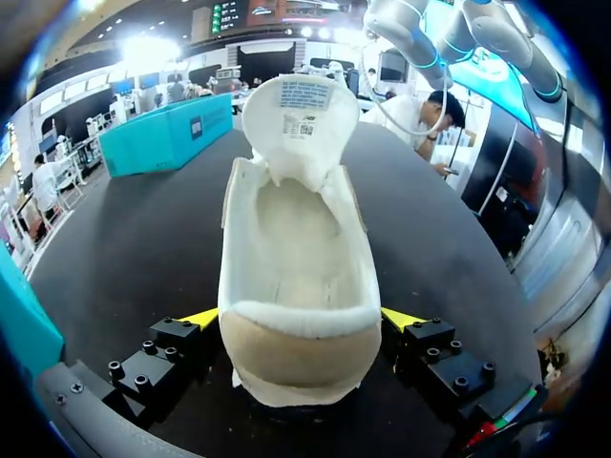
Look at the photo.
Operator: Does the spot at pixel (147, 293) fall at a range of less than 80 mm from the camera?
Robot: nope
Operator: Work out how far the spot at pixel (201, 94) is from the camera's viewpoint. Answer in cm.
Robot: 448.3 cm
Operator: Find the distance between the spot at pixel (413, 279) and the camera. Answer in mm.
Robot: 199 mm
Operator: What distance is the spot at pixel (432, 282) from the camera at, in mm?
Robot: 195 mm
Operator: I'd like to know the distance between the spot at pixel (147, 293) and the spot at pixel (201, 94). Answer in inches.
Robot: 265.5 in
